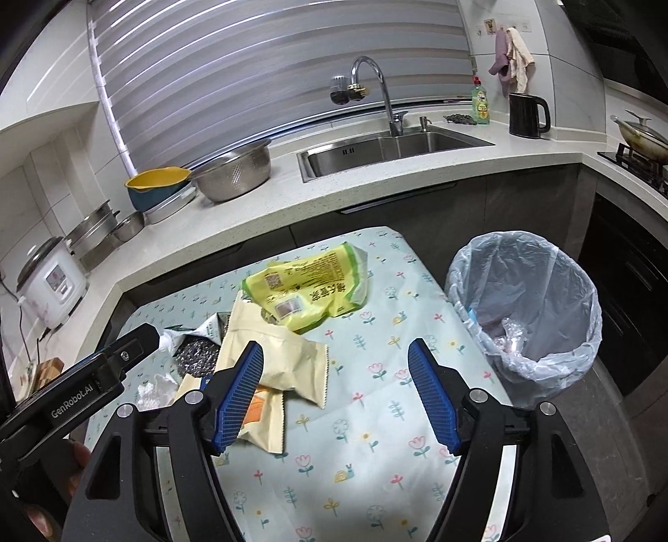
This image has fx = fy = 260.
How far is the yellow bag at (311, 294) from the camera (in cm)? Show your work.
True size ~ 8.3 cm
Opposite edges: (301, 259), (319, 322)
Size in the image = sqrt((319 - 301)**2 + (322 - 259)**2) = 66 px
Distance = focal length * true size / size in the image = 260 * 8.3 / 66 = 32.7 cm
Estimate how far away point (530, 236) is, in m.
0.33
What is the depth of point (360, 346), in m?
0.30
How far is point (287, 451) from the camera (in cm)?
21.7
